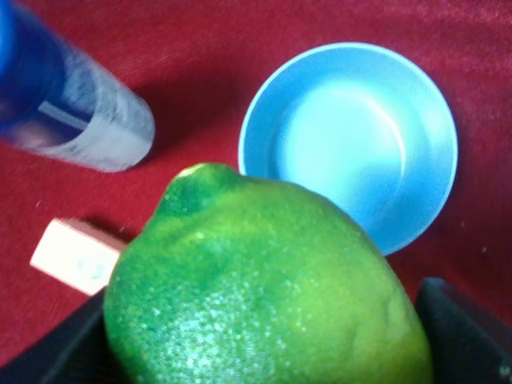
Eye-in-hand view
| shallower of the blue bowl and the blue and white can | The blue and white can. |
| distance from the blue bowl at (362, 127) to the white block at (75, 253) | 18.4 cm. |
